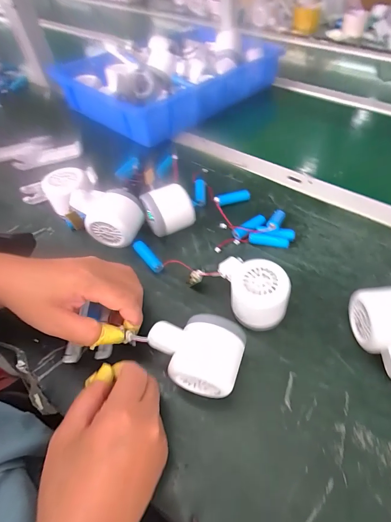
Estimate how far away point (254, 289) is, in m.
0.30
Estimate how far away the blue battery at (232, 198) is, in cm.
44.9
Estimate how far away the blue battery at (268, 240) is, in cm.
39.2
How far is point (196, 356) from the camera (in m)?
0.24
